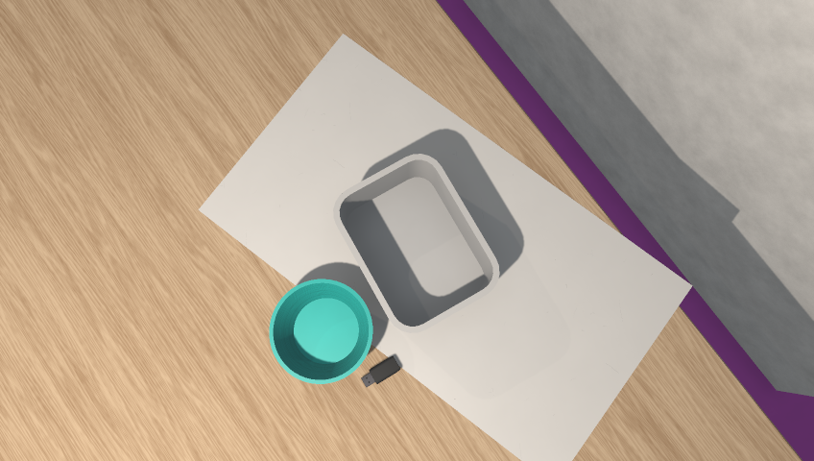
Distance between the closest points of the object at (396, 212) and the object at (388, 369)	1.2 in
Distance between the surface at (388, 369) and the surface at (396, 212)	7.0 in
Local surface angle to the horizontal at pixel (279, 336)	73°
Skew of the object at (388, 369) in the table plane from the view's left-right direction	31°
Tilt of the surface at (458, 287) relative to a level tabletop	0°
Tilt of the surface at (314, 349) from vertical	90°
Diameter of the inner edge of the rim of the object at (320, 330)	4.0 in
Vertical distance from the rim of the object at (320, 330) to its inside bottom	1.7 in
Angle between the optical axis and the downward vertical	9°
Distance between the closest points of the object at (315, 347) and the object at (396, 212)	0.6 in
